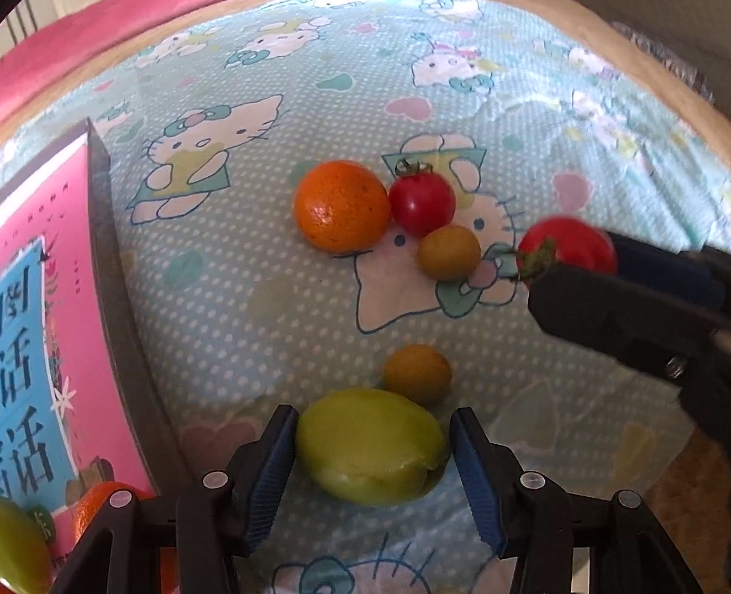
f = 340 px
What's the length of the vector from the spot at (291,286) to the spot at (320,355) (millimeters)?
~32 mm

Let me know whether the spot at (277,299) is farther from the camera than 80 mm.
yes

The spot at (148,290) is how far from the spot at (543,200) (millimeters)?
I'd say 208 mm.

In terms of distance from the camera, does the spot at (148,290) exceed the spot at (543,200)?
no

